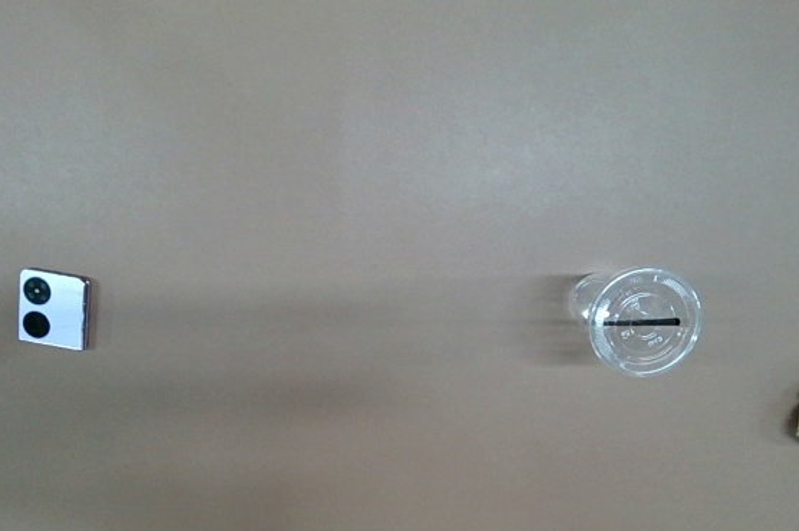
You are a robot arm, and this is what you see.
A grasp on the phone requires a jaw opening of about 0.082 m.
